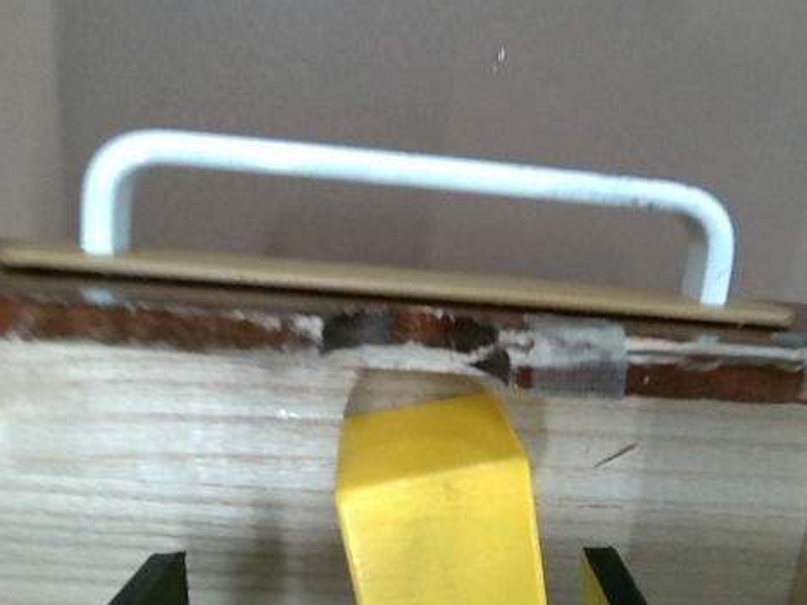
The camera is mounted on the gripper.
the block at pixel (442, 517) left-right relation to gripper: right
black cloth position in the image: Black cloth not visible.
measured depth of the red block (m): Not visible.
